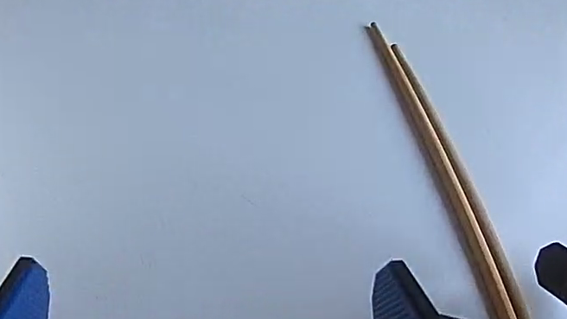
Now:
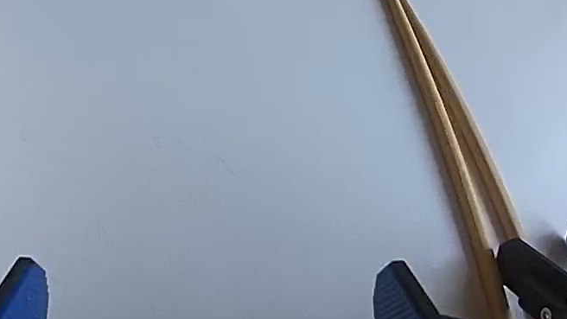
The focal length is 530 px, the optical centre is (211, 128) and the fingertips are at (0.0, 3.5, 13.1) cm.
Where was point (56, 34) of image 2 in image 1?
[92, 84]
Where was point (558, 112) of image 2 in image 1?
[546, 151]
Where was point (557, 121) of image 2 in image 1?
[546, 159]
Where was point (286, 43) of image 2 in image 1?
[296, 94]
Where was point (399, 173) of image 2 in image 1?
[401, 208]
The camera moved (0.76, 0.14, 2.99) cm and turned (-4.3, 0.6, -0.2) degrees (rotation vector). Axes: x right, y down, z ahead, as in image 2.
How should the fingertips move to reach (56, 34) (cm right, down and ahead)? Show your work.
Same point in image 1: (92, 84)
Lens distortion: too large to triangulate
Depth: about 22.1 cm
Right of the camera: about -6.7 cm
Down from the camera: about -4.1 cm
From the fingertips = (right, down, depth) - fingertips = (-6.7, -4.1, 22.1) - (0.0, 3.5, 13.1) = (-6.7, -7.6, 9.0) cm
Is that point where the fingertips would close? no
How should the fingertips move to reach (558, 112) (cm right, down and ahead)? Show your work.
Same point in image 1: (546, 151)
Lens distortion: too large to triangulate
Depth: about 23.2 cm
Right of the camera: about 18.0 cm
Down from the camera: about -0.8 cm
From the fingertips = (right, down, depth) - fingertips = (18.0, -0.8, 23.2) - (0.0, 3.5, 13.1) = (18.0, -4.3, 10.1) cm
Is that point where the fingertips would close? no
